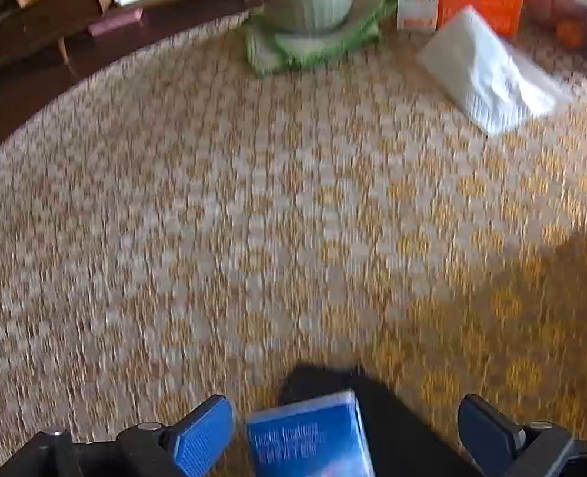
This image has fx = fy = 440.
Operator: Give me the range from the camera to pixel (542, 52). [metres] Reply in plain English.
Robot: Relative to the camera, pixel (542, 52) sits at a depth of 0.379 m.
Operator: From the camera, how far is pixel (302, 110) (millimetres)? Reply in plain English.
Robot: Relative to the camera, pixel (302, 110) sits at a depth of 356 mm.
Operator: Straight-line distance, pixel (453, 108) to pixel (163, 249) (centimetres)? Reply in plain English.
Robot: The distance from pixel (453, 108) to pixel (163, 249) is 25.0 cm.
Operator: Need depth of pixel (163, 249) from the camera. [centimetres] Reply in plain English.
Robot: The depth of pixel (163, 249) is 29.3 cm.
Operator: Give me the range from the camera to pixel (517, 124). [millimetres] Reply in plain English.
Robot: Pixel (517, 124) lies at roughly 315 mm from the camera.
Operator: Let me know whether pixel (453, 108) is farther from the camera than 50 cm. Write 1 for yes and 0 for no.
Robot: 0
